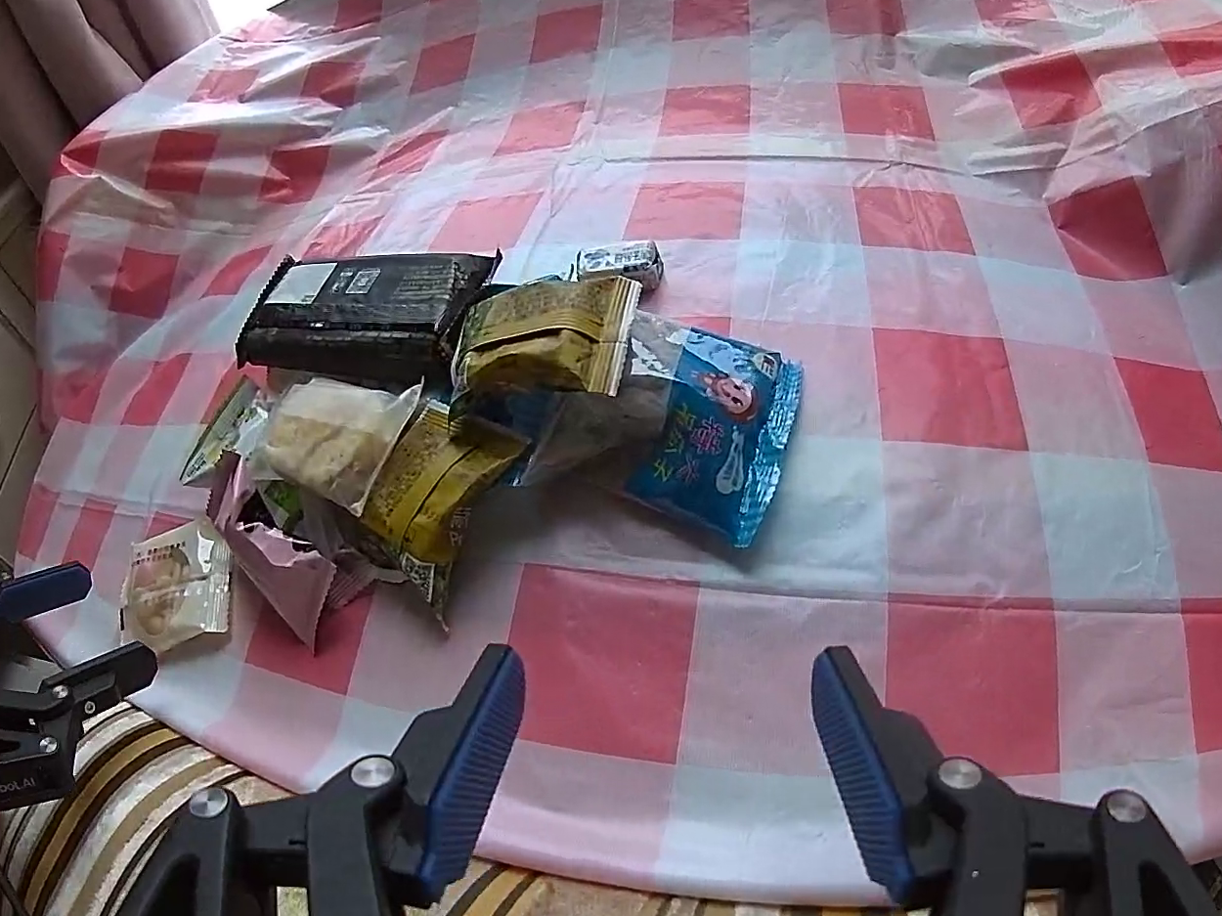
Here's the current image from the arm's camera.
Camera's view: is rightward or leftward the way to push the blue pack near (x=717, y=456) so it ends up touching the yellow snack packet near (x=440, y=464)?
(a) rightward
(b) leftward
b
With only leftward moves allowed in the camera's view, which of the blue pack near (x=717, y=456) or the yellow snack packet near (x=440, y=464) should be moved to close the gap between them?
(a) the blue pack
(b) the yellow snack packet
a
